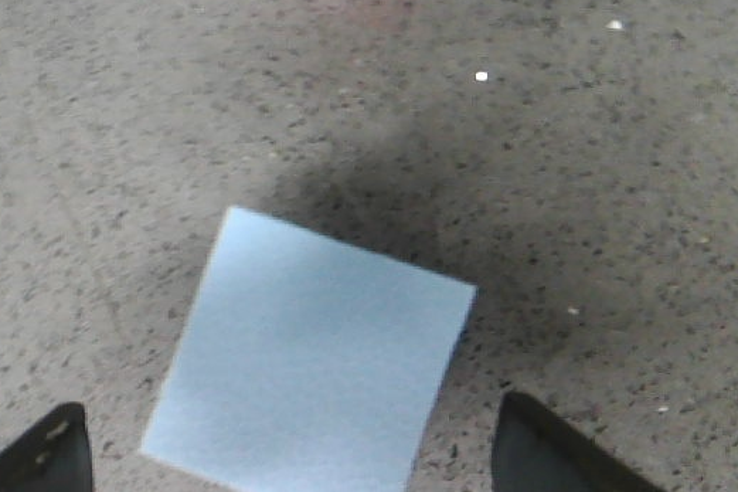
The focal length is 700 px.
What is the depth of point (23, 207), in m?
0.236
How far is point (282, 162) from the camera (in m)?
0.226
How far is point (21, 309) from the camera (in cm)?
23.2
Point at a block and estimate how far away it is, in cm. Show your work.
Location: (303, 379)
Opposite edges: (183, 333), (426, 418)
Size in the image = √((426 − 183)² + (418 − 333)²) = 257 px
Real size ≈ 5.8 cm
Depth = focal length × real size ÷ size in the image = 700 × 5.8 ÷ 257 = 15.8 cm
